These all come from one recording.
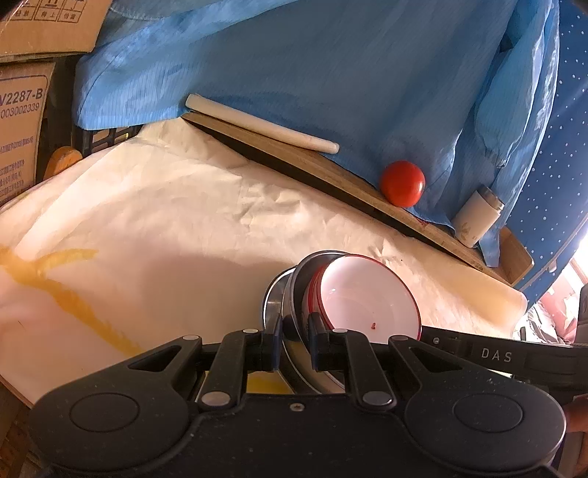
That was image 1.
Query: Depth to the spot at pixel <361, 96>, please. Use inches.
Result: 14.0
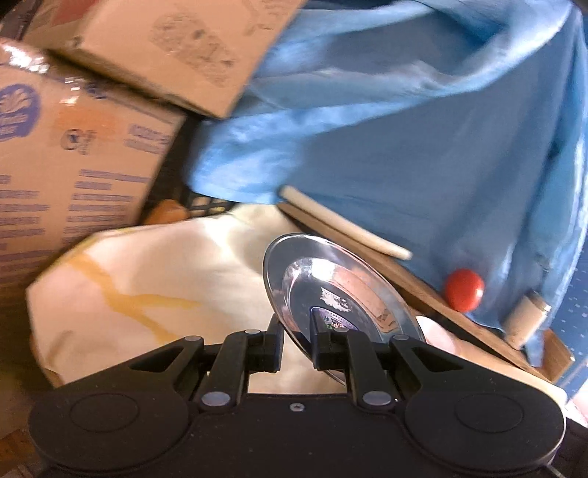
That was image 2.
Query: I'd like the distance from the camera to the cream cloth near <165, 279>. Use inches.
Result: 8.3
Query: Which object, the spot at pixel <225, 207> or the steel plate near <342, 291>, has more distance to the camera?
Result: spot at pixel <225, 207>
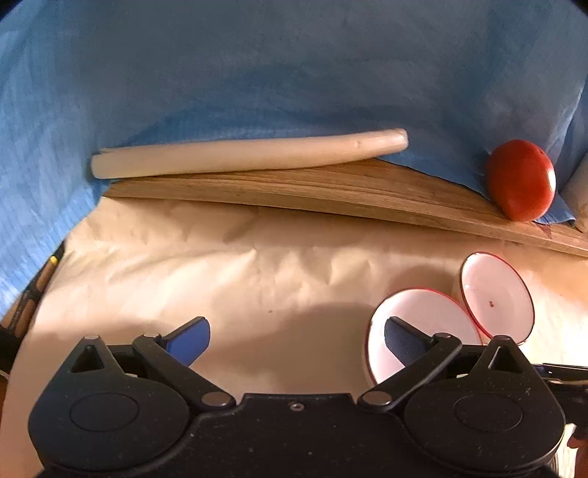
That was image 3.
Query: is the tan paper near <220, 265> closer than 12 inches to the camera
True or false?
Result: True.
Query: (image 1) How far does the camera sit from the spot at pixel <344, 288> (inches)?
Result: 7.4
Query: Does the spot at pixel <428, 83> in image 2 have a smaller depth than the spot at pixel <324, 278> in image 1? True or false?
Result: False.
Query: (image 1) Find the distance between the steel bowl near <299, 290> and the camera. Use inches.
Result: 6.8
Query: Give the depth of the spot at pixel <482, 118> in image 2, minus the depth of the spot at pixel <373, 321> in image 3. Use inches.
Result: 7.7
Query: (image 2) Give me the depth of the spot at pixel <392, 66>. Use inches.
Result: 8.2
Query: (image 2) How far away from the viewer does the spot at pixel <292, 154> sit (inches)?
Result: 14.8
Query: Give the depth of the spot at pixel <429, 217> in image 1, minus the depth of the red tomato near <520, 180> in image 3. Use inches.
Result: 10.4
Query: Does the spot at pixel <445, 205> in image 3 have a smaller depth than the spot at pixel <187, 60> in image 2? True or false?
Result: False.
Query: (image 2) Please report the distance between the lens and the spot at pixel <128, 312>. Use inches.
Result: 6.4
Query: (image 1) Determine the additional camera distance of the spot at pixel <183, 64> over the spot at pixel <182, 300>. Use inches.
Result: 2.4
